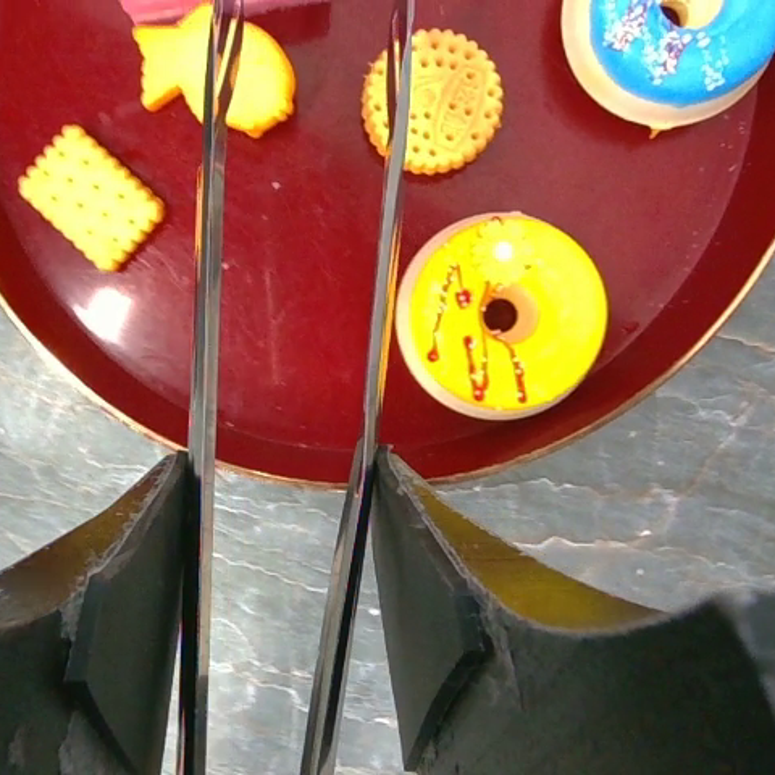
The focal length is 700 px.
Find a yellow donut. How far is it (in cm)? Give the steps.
Pixel: (504, 291)
Edges: (396, 316), (606, 316)
Apparent size = 606 - 396 = 210 px
Physical size ≈ 6.6 cm
Distance = focal length * physical size / apparent size = 700 * 6.6 / 210 = 22.0 cm
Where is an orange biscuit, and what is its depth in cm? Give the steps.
Pixel: (79, 189)
Edges: (42, 152), (140, 244)
Apparent size = sqrt((140 - 42)^2 + (244 - 152)^2) = 134 px
Physical size ≈ 4.8 cm
Distance = focal length * physical size / apparent size = 700 * 4.8 / 134 = 25.1 cm
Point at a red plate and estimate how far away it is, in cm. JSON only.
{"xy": [675, 202], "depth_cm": 24.6}
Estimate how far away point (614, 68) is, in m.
0.22
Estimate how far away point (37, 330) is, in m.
0.24
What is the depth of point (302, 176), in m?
0.25
